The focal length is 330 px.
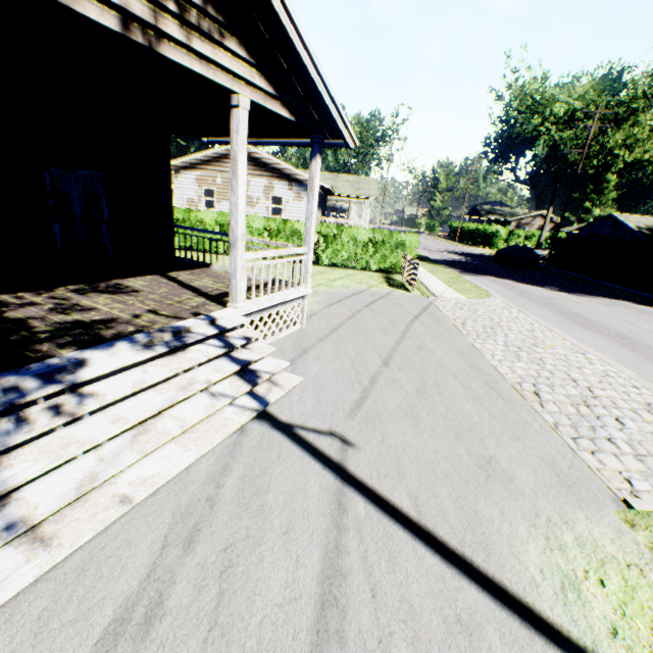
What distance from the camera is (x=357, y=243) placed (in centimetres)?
1806

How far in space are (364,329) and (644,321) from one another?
12.6 m

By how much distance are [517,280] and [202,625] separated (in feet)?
75.8

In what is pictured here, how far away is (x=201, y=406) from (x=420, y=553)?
120 inches

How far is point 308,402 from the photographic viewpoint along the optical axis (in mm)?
5375

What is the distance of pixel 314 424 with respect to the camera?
484cm

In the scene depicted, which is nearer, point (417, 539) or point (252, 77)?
point (417, 539)

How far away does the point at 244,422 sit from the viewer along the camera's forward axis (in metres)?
4.46

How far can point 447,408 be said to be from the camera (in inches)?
222

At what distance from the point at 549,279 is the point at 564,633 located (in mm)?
25087

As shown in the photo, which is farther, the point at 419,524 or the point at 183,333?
the point at 183,333

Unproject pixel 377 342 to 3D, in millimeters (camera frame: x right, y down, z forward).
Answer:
(1270, 398, 8211)

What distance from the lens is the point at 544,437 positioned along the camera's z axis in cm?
514

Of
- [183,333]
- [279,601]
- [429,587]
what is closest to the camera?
[279,601]

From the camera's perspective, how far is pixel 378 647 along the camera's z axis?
243cm

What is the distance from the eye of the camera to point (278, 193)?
23.8 m

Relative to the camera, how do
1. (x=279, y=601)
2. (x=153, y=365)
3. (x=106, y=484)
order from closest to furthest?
(x=279, y=601), (x=106, y=484), (x=153, y=365)

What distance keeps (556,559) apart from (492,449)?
159 centimetres

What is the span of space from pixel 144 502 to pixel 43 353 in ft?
7.44

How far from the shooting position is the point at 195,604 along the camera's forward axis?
257 centimetres

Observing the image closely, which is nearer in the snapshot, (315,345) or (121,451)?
(121,451)

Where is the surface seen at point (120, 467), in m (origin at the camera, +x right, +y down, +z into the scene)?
(-2.06, 1.41, 3.27)

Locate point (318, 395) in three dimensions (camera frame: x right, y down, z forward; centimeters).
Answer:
(-13, 118, 561)
